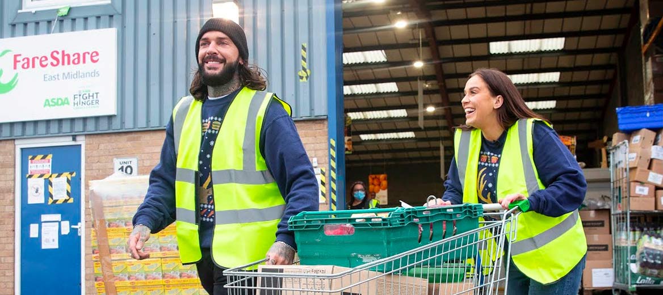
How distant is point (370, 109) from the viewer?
31.3 metres

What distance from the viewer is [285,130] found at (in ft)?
11.9

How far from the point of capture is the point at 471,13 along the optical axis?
72.4 ft

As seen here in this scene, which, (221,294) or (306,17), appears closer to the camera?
(221,294)

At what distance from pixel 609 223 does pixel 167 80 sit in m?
6.86

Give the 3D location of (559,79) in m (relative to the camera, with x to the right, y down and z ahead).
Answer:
(8.28, -2.46, 28.02)

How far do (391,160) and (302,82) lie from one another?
2986 cm

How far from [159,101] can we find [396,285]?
26.6ft

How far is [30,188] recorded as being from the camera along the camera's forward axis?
10734mm

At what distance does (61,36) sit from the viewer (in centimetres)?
1075

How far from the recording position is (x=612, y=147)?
11.0 meters

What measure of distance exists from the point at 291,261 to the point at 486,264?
0.86m

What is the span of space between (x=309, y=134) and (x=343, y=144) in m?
0.51

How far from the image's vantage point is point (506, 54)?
25281 mm

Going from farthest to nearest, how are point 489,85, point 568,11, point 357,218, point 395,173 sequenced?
1. point 395,173
2. point 568,11
3. point 489,85
4. point 357,218

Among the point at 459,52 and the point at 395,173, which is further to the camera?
the point at 395,173

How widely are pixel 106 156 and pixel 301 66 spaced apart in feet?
9.65

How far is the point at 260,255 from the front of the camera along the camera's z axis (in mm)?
3578

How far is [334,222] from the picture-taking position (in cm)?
303

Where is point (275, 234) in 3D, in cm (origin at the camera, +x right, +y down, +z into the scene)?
(-25, 39, 350)

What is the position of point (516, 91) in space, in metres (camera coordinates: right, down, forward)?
(0.95, -0.29, 3.98)

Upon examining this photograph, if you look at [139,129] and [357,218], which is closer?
[357,218]

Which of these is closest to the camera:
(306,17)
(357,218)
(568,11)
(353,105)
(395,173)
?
(357,218)
